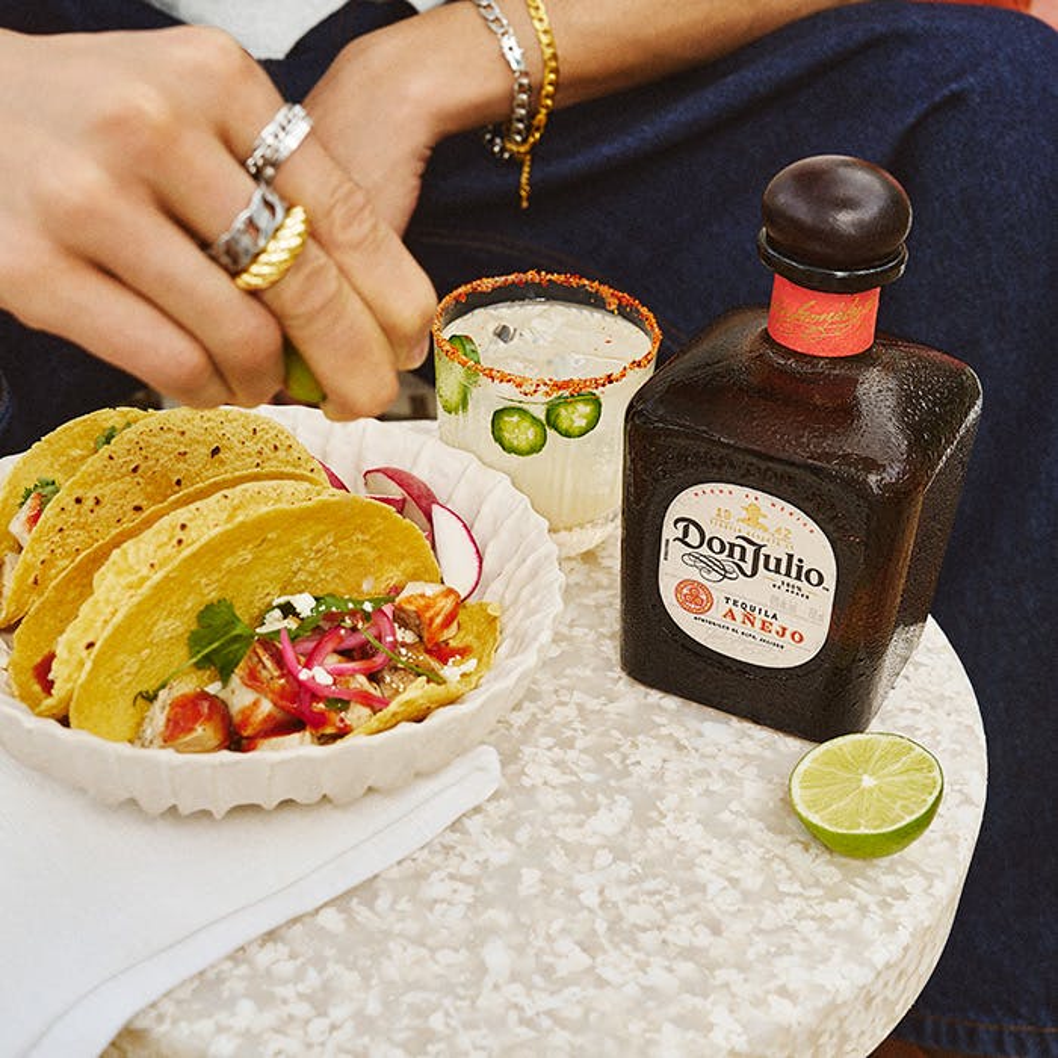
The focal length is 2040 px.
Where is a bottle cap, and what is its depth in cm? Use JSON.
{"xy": [835, 224], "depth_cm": 60.6}
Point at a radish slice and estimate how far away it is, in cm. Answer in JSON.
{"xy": [455, 550], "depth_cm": 70.6}
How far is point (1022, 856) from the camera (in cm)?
90.8
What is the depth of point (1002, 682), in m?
0.900
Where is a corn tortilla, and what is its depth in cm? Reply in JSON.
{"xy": [248, 584], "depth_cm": 63.4}
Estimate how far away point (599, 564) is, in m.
0.772
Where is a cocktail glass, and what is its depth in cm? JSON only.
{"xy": [546, 390], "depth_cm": 72.0}
